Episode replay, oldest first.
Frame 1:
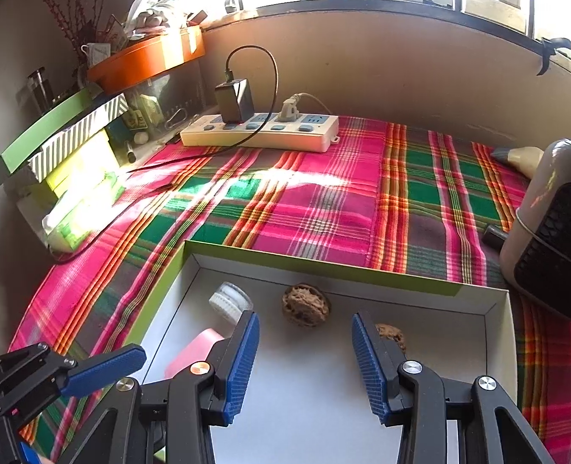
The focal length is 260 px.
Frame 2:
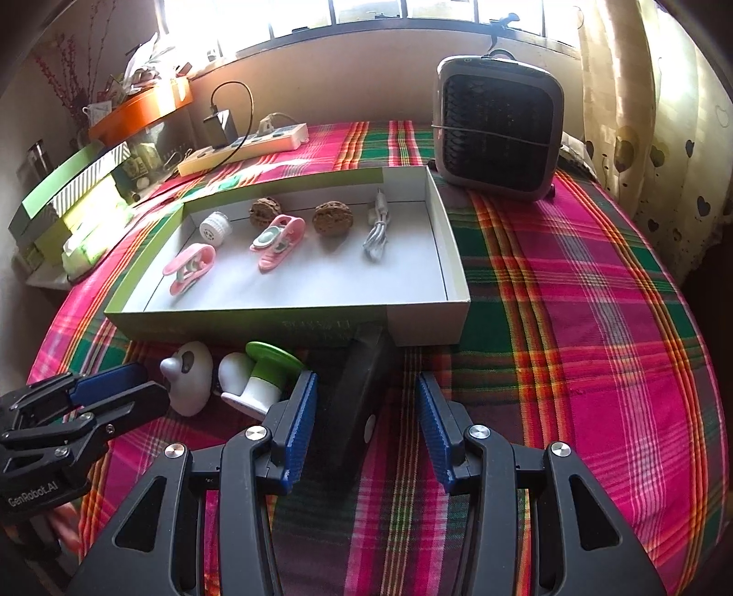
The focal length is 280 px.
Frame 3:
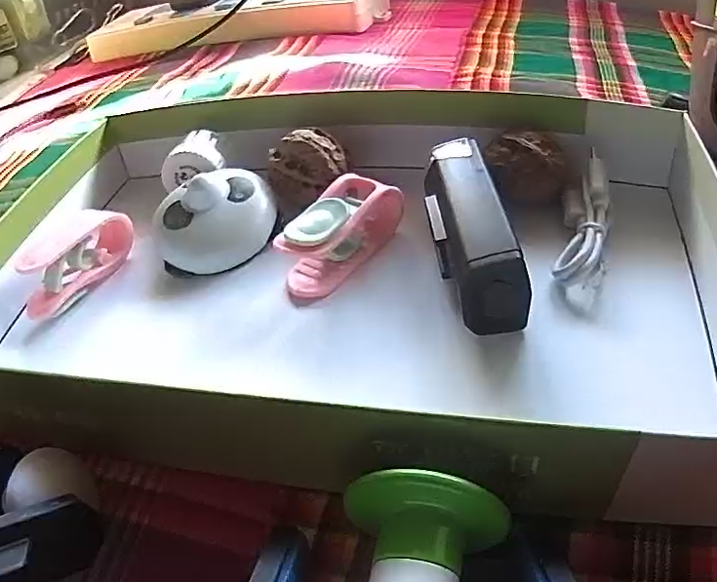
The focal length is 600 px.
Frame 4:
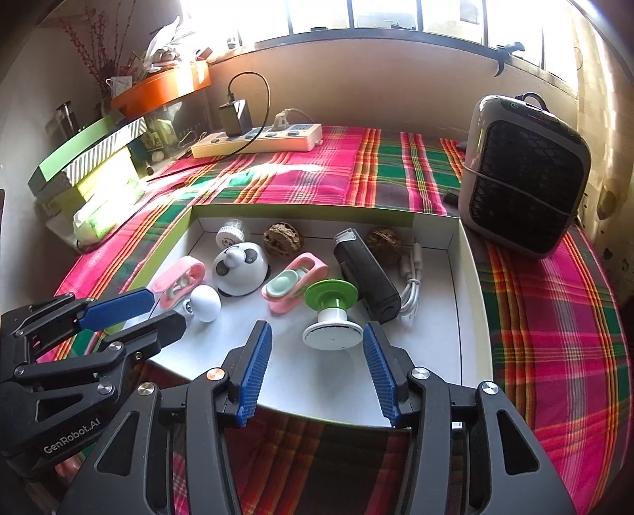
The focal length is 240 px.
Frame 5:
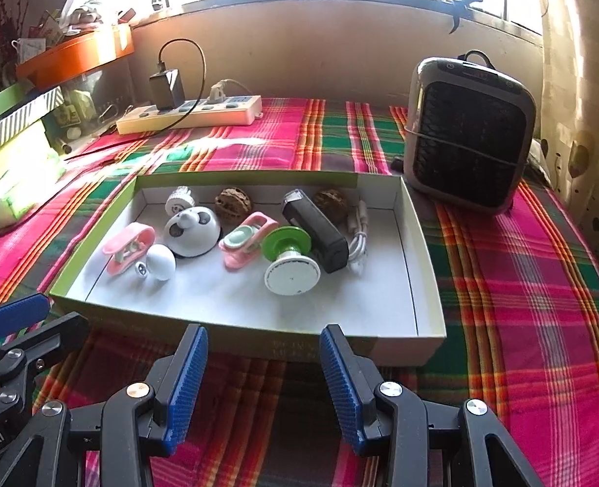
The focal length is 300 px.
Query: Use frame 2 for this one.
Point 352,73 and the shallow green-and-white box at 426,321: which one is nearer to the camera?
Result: the shallow green-and-white box at 426,321
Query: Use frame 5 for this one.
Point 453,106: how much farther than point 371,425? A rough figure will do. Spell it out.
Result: fourteen centimetres
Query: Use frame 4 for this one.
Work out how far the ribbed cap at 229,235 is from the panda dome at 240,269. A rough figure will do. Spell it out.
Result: four centimetres
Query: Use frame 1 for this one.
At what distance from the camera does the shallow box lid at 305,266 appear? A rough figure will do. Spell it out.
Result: seventeen centimetres
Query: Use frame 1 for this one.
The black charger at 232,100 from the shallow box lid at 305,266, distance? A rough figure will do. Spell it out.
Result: twenty-nine centimetres
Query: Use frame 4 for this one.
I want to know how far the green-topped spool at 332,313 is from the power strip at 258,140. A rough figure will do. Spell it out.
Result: thirty-four centimetres
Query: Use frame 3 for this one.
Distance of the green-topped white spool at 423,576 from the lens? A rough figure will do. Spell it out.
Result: nine centimetres
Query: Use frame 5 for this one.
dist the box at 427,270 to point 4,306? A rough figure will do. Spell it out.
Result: twenty-four centimetres
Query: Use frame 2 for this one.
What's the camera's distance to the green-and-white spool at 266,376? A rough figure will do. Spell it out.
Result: twelve centimetres
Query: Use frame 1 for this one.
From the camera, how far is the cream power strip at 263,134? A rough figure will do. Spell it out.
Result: thirty-four centimetres
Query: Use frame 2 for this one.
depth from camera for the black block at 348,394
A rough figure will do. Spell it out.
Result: eleven centimetres
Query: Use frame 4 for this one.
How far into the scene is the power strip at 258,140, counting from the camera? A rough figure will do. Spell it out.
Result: thirty-six centimetres
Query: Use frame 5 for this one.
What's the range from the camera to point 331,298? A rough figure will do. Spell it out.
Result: nineteen centimetres
